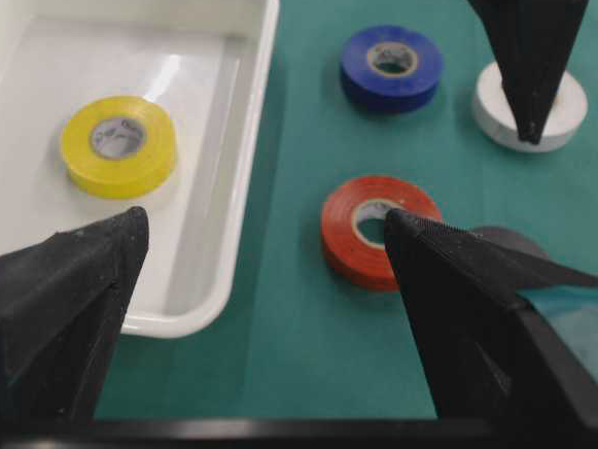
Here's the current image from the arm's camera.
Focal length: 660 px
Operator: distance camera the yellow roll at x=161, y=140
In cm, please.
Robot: It's roughly 42.7 centimetres from the lens.
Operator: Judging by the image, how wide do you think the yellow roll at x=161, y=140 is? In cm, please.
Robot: Approximately 7.3 centimetres.
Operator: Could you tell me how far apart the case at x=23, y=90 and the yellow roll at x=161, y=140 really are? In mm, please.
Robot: Estimated: 132 millimetres.
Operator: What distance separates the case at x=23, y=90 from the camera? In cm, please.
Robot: About 48.5 centimetres from the camera.
